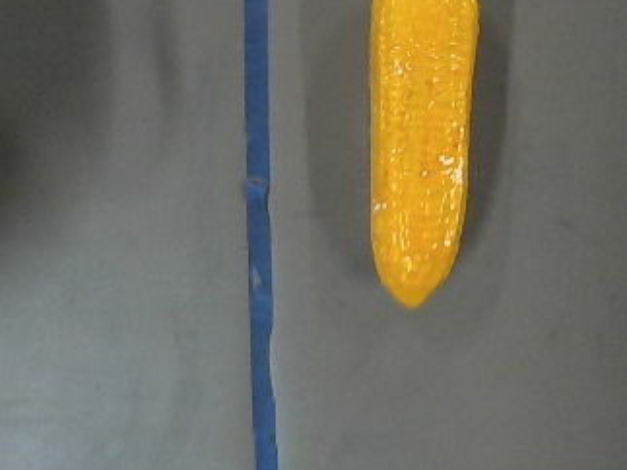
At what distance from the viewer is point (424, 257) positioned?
351 mm

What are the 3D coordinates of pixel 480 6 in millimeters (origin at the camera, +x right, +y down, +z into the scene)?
(69, -95, 369)

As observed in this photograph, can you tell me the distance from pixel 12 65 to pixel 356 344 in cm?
18.5

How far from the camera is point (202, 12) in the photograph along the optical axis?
37.7 centimetres

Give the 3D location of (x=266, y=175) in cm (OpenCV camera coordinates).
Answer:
(-1.9, -2.5, 38.3)

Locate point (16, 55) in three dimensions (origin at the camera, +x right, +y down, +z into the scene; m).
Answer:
(-0.123, -0.075, 0.383)

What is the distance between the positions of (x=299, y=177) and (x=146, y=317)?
0.292 ft

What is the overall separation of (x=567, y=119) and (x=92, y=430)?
24.3 cm

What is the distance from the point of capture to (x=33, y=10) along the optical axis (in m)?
0.38

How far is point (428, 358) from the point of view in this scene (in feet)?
1.27

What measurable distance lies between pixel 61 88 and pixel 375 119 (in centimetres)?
13.4

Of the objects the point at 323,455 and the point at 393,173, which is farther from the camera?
the point at 323,455

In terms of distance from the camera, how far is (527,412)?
1.266 feet

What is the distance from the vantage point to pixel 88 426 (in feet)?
1.31

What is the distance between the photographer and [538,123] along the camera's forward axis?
14.69 inches

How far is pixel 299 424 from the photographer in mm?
393

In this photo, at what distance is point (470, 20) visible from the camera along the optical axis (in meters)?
0.34

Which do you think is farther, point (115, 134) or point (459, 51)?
point (115, 134)

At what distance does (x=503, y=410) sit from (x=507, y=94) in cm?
13.6

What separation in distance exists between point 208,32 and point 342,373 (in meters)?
0.15

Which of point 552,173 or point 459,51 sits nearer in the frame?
point 459,51
